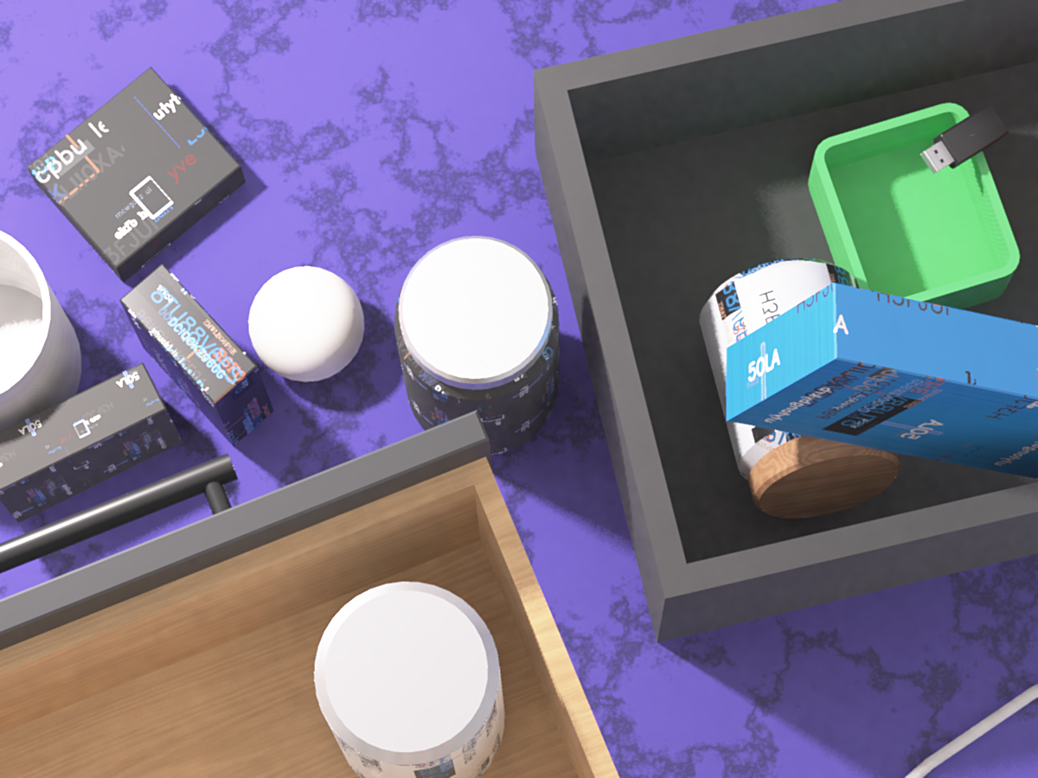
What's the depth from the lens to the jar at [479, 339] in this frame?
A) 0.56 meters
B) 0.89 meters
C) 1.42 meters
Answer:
C)
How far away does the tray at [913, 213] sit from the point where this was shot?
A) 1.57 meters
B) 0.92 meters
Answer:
A)
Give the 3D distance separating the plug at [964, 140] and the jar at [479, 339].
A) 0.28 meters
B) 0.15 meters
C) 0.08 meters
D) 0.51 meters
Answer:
A)
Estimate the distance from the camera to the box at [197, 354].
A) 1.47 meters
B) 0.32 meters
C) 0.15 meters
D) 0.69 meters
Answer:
A)
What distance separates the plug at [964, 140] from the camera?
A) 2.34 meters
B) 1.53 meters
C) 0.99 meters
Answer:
B)
